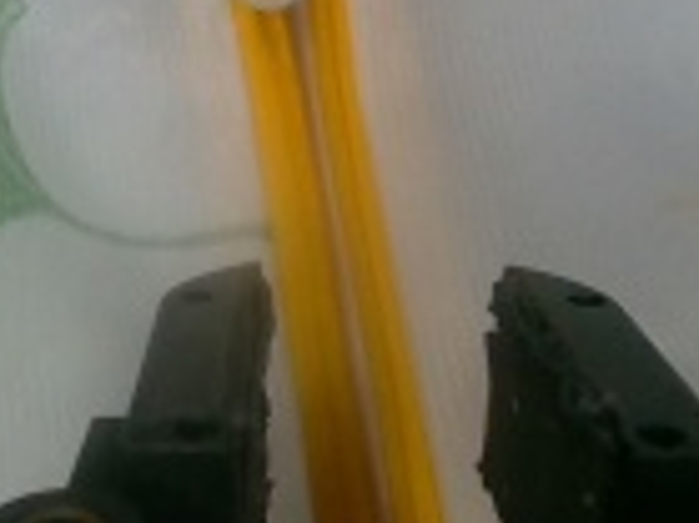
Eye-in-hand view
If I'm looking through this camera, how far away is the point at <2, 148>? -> ~13.9 centimetres
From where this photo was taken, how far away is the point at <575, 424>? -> ~8.0 centimetres
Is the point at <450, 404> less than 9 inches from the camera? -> yes
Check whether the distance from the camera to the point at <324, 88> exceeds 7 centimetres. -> yes
